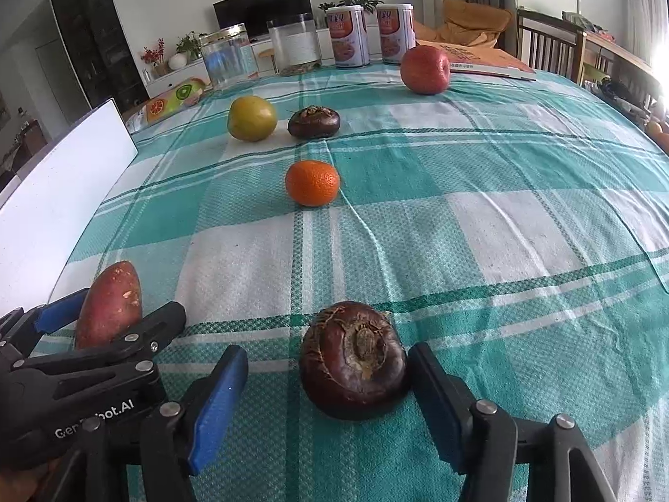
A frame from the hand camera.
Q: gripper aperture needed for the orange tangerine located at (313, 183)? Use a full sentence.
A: Width-wise, the orange tangerine located at (313, 183) comes in at 3.5 centimeters.
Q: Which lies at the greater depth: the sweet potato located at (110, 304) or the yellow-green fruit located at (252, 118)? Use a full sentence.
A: Comparing the yellow-green fruit located at (252, 118) and the sweet potato located at (110, 304), the more distant object is the yellow-green fruit.
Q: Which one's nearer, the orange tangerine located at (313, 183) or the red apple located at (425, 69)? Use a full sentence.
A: Measured from the camera, the closer of the orange tangerine located at (313, 183) and the red apple located at (425, 69) is the orange tangerine.
